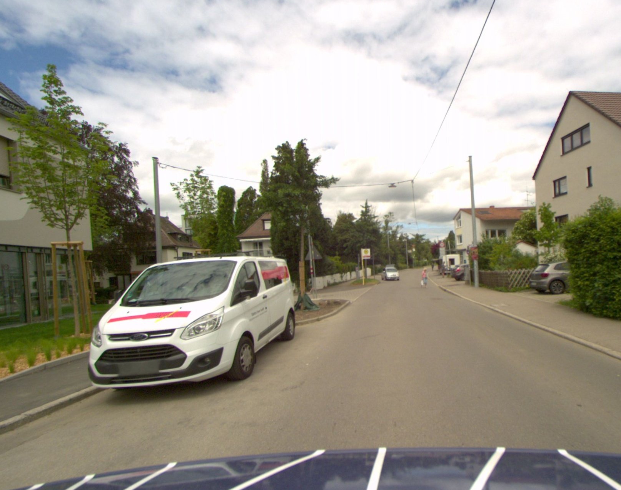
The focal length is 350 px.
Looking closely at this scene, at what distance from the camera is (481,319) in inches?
399

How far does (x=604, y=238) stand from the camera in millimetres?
7245

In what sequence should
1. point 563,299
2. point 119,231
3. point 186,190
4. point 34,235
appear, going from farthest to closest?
1. point 119,231
2. point 186,190
3. point 34,235
4. point 563,299

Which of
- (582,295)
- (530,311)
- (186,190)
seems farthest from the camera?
(186,190)

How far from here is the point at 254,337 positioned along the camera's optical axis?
602 cm

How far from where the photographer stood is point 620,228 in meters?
7.02

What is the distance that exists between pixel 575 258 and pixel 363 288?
21.4 metres

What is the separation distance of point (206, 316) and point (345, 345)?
3.57 m

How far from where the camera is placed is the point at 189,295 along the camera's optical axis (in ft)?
22.8

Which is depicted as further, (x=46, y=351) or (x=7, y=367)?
(x=46, y=351)

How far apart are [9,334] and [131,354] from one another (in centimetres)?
963

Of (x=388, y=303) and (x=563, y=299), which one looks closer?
(x=563, y=299)

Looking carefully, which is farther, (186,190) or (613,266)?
(186,190)

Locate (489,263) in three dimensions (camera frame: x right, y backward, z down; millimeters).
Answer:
(12052, -21565, 1166)

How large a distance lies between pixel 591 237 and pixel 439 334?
461 centimetres

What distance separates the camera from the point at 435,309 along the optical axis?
1290cm

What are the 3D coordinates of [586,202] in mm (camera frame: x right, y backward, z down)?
(18352, -20388, -2972)

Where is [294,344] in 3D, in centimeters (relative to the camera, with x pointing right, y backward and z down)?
(-31, -834, 237)

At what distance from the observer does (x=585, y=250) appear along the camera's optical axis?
792 centimetres

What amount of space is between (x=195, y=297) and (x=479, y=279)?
19923 mm

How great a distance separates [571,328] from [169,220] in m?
57.3

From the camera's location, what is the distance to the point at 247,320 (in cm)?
589

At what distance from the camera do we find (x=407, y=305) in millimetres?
14907
